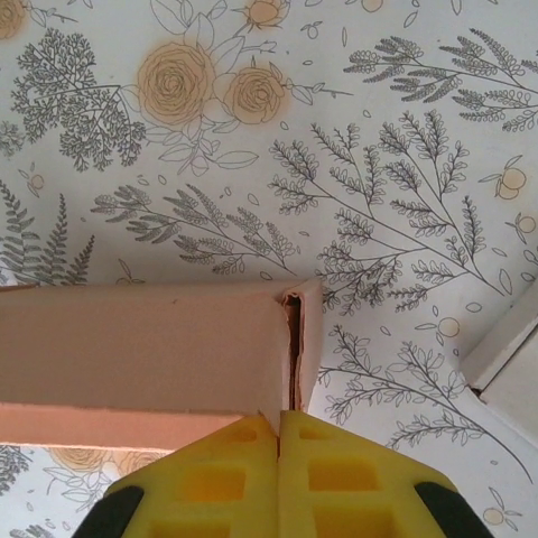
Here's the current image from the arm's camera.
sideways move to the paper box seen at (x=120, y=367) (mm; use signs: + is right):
-39
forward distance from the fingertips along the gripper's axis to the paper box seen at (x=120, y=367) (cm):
2
